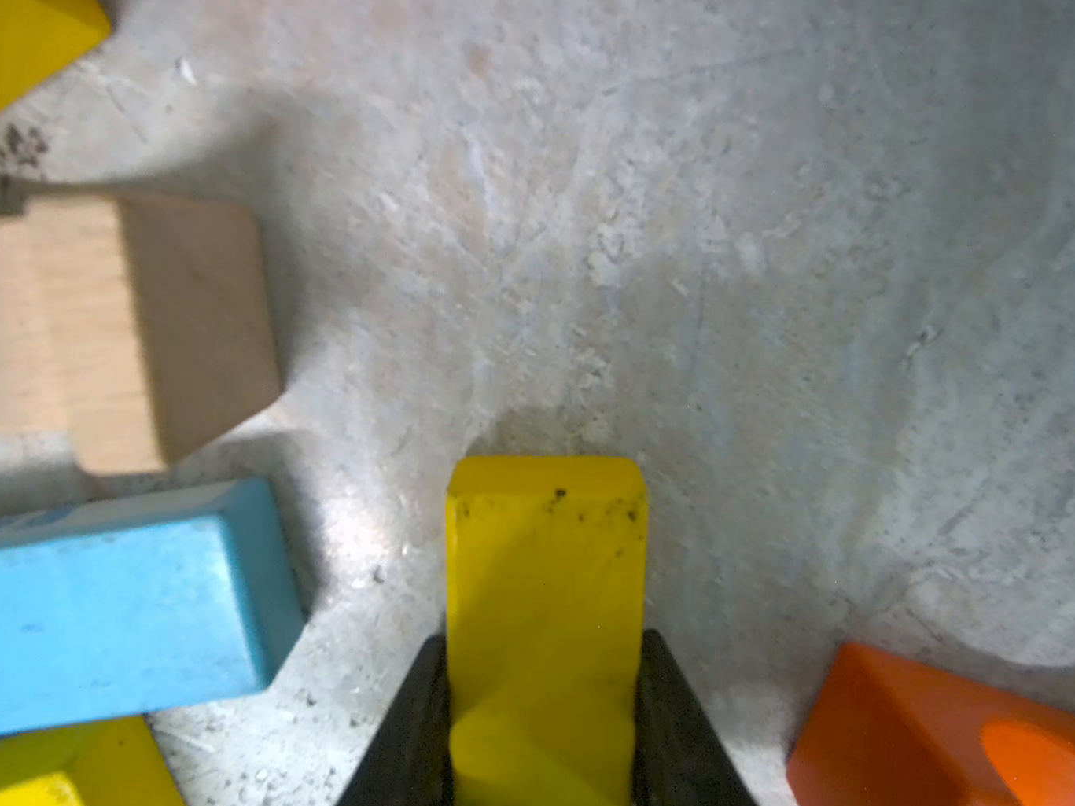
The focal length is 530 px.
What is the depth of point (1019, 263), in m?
0.09
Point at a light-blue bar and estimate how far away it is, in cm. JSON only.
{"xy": [123, 605], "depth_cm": 7.8}
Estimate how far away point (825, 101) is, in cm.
8.1
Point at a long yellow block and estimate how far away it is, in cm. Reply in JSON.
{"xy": [543, 517], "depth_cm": 7.5}
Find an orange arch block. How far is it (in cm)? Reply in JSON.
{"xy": [925, 752], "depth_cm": 7.7}
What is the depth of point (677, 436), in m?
0.09
